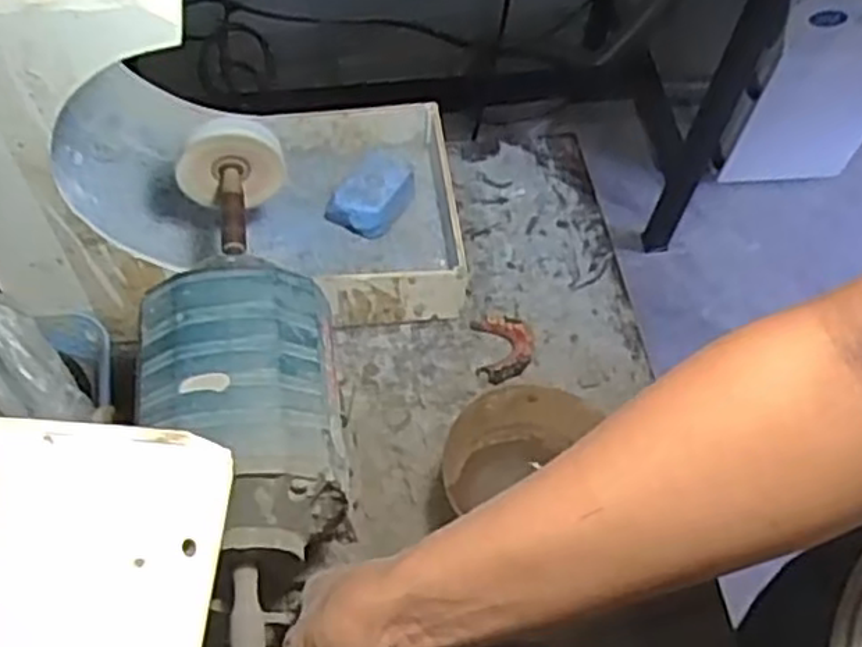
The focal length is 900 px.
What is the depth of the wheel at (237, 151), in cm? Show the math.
Edges: (175, 166), (286, 165)
Physical size ~ 8.7 cm
Size in the image = sqrt((286 - 175)**2 + (166 - 165)**2) = 111 px
Depth = focal length * physical size / size in the image = 900 * 8.7 / 111 = 70.5 cm
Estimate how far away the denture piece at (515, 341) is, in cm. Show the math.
Edges: (498, 315), (498, 385)
Physical size ~ 5.9 cm
Size in the image = 385 - 315 = 70 px
Depth = focal length * physical size / size in the image = 900 * 5.9 / 70 = 75.9 cm
